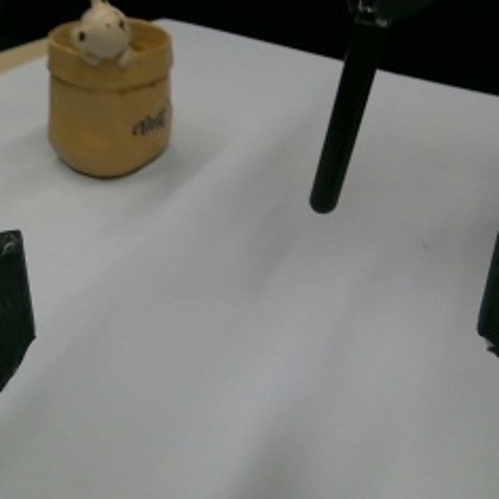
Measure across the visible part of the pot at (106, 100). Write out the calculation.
Actual size ≈ 7.4 cm
Edge pixels: (48, 99), (169, 97)
Apparent size = √((169 − 48)² + (99 − 97)²) = 121 px
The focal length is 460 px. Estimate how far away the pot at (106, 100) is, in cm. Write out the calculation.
Depth = focal length × actual size ÷ apparent size = 460 × 7.4 ÷ 121 = 28.1 cm
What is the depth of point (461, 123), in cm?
41.3
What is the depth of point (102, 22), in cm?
23.5
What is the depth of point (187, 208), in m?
0.285
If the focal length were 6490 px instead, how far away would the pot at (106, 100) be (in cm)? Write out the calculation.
Depth = focal length × actual size ÷ apparent size = 6490 × 7.4 ÷ 121 = 396.9 cm
